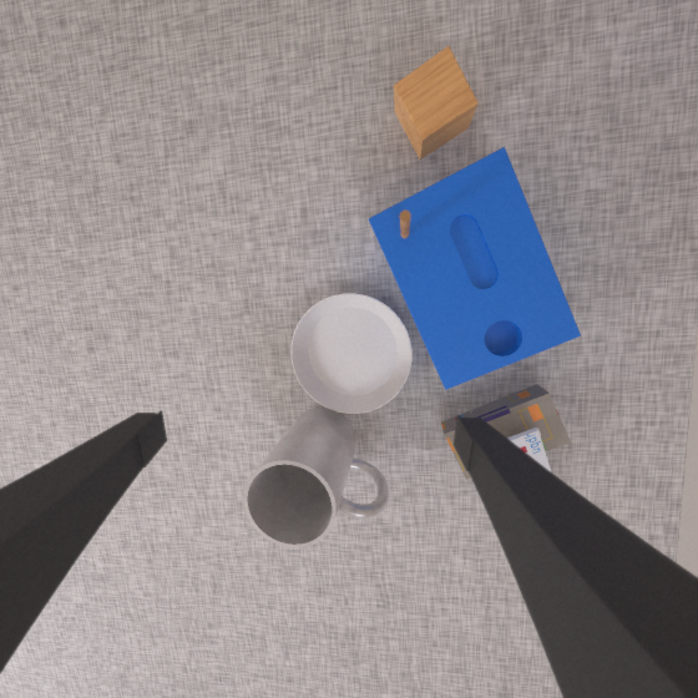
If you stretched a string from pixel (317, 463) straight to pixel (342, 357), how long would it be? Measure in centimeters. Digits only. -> 11.2
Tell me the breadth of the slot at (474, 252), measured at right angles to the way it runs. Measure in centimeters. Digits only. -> 1.9
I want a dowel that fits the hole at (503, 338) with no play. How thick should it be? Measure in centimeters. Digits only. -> 2.5
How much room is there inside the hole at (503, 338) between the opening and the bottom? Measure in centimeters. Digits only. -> 1.1
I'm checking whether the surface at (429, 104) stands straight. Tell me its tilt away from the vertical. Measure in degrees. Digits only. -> 90
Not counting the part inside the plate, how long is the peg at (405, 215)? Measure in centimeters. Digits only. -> 6.7
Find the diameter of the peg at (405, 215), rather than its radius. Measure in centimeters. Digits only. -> 0.6
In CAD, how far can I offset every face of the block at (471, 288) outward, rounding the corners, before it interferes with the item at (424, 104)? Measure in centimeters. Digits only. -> 3.5
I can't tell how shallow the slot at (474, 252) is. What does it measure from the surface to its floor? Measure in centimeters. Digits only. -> 0.4
